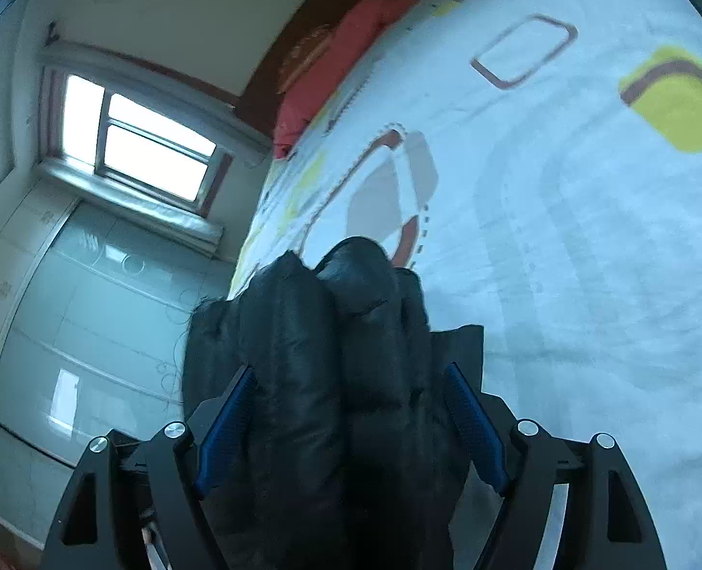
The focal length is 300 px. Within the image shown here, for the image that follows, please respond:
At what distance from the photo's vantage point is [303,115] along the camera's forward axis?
102.7 cm

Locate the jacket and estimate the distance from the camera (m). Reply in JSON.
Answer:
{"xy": [299, 316], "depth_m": 0.115}

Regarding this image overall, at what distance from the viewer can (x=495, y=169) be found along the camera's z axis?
168 mm

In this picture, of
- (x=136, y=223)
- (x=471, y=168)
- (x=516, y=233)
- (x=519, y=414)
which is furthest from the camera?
(x=136, y=223)

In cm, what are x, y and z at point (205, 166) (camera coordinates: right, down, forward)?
(-108.8, -89.6, 193.4)

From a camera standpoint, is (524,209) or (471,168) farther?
(471,168)

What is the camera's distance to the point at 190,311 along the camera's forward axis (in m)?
2.11

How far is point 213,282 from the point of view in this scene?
2.35 meters

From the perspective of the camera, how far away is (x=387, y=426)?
99 millimetres

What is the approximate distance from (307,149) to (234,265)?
2.00 meters

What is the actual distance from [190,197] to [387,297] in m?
2.57

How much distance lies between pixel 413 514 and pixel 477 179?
7.54 inches

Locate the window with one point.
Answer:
[144,146]

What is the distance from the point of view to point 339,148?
1.632 feet

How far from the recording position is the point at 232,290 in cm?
92.6

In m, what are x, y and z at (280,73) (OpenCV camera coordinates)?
(-0.305, -0.921, 1.041)

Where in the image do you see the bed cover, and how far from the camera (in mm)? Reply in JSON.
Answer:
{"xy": [590, 258], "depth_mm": 99}

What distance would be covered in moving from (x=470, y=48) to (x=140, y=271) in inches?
100.12

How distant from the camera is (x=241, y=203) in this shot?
206.4cm

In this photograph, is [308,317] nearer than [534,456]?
No
